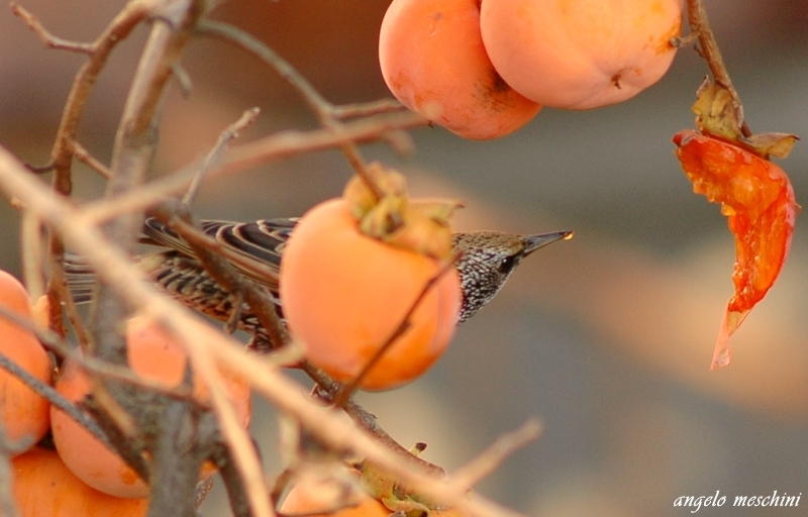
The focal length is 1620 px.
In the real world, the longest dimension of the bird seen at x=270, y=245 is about 19.5 cm.
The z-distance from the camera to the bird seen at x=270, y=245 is 61.5 cm.
